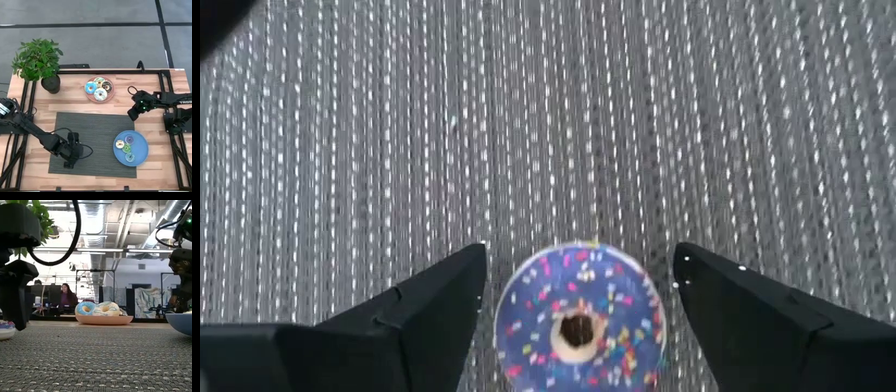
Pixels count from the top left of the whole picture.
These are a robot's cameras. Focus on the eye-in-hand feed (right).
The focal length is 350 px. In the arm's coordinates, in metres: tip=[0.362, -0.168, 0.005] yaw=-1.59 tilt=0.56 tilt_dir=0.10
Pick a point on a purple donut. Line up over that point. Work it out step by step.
Purple donut: at (576, 322)
Spot straight below the gripper: (582, 261)
Gap right in the image ~ -0.003 m
Gap up in the image ~ -0.018 m
Image right, in the arm's axes = (cos(yaw), sin(yaw)) = (cos(-1.59), sin(-1.59)) = (-0.019, -1.000)
Image up, in the arm's axes = (-sin(yaw), cos(yaw)) = (1.000, -0.019)
Move = gap right * image right + gap up * image up = -0.003 * (-0.019, -1.000) + (-0.018) * (1.000, -0.019) = (-0.018, 0.003) m
Goal = tip + move = (0.362, -0.168) + (-0.018, 0.003) = (0.344, -0.165) m
Distance to move = sqrt((-0.018)**2 + 0.003**2) = 0.018 m
Lined up already (within 0.02 m)? 0.018 < 0.02, so yes
